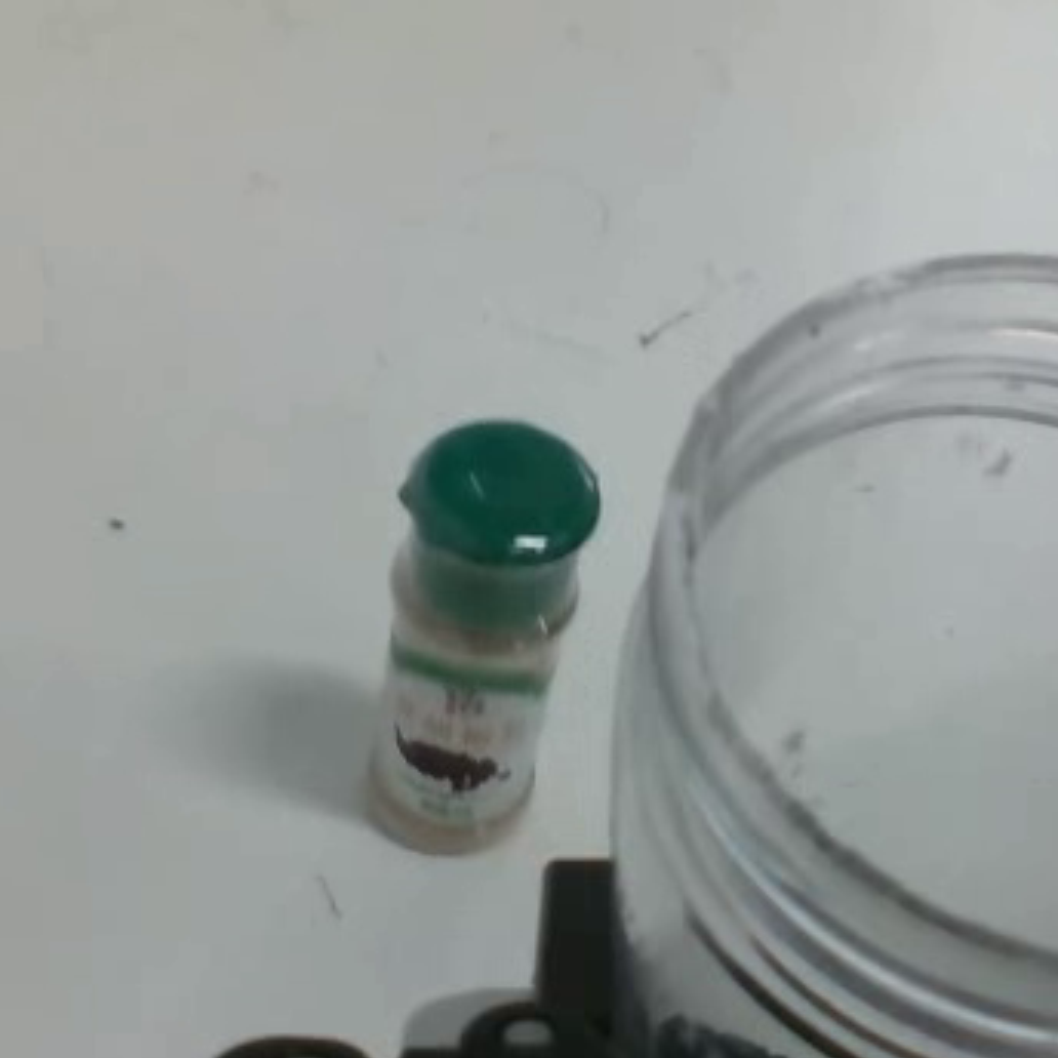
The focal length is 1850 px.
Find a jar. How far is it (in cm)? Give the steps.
Pixel: (499, 493)
Edge pixels: (395, 618), (554, 656)
Size in the image = √((554 - 395)² + (656 - 618)²) = 163 px
Physical size ≈ 3.2 cm
Depth = focal length · physical size / size in the image = 1850 · 3.2 / 163 = 36.3 cm
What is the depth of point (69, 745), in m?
0.42
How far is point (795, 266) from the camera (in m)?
0.56
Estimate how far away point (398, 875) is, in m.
0.42
